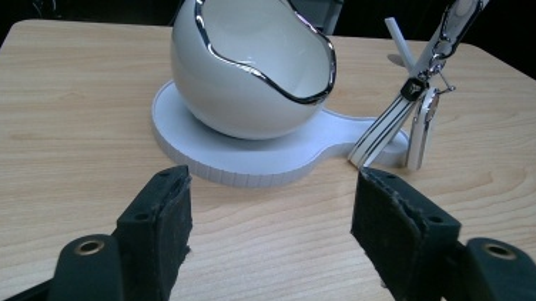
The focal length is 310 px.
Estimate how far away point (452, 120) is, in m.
0.387
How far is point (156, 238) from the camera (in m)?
0.071
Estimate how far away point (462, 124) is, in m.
0.384
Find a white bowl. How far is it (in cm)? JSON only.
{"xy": [260, 50], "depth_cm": 29.6}
